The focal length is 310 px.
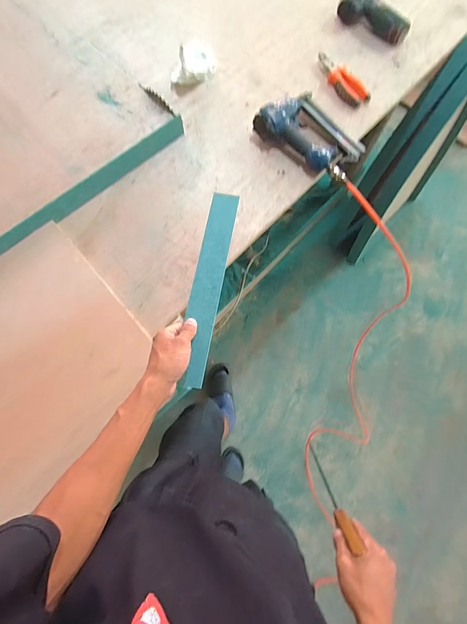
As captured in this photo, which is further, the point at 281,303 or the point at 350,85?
the point at 281,303

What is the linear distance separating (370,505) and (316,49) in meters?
1.574

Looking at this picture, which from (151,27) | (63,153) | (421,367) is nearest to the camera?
(63,153)

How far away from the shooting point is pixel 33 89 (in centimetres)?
77.3

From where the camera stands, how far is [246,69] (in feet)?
2.618

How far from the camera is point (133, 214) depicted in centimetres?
71.6

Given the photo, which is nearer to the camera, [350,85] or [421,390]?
[350,85]

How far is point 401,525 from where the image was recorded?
4.147ft

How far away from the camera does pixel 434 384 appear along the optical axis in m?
1.432

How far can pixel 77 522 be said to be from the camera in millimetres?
346

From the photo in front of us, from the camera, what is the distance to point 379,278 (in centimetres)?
151.6

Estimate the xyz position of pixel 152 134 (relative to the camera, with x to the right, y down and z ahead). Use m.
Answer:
(-0.185, -0.404, 0.716)

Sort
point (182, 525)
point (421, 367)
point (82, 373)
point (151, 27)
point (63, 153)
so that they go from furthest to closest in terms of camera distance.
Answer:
point (421, 367) > point (151, 27) > point (63, 153) > point (82, 373) > point (182, 525)

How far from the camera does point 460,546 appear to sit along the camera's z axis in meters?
1.262

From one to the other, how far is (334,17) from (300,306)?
99.6cm

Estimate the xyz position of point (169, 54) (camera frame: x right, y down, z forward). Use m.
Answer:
(-0.165, -0.668, 0.815)

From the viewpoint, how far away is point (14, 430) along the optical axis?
58.8 centimetres

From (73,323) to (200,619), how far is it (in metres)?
0.528

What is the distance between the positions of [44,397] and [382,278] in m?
1.451

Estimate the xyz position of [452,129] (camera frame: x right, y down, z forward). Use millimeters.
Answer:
(859, -715, 1234)

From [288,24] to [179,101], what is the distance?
37.8cm

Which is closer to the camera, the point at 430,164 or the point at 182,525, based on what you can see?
the point at 182,525

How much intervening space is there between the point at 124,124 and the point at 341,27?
24.83 inches
